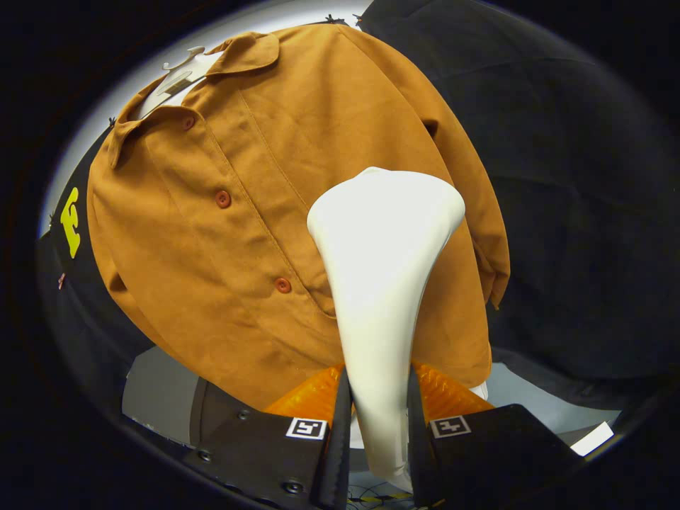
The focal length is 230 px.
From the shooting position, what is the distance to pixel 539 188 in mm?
382

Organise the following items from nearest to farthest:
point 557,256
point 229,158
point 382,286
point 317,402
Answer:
point 317,402 < point 382,286 < point 229,158 < point 557,256

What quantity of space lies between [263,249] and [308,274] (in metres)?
0.044

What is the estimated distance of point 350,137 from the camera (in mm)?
166

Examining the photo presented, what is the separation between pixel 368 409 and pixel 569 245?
0.604m

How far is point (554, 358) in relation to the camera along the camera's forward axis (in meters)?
0.447

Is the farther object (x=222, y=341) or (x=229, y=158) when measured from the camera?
(x=222, y=341)

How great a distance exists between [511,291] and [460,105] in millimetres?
692

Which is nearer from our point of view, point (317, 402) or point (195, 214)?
point (317, 402)

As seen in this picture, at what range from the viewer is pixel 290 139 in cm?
16.4

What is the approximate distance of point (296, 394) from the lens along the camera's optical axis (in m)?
0.094

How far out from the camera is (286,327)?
19.9 cm

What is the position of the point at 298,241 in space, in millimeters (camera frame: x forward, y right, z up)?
(182, -33, 12)

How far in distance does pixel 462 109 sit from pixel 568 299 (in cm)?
69.1

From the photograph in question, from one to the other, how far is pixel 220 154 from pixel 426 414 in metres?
0.235

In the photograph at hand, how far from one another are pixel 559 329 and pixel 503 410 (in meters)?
0.727

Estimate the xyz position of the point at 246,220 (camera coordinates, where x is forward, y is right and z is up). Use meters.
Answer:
(0.176, -0.076, 0.032)

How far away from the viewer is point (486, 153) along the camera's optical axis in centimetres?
48.4

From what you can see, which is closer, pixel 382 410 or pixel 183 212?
pixel 382 410

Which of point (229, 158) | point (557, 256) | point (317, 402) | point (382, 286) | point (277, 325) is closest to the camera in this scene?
point (317, 402)

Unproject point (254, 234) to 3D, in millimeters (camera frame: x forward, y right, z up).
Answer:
(180, -70, 19)

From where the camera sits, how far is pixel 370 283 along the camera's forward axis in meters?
0.120

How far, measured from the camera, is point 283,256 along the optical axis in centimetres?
18.3
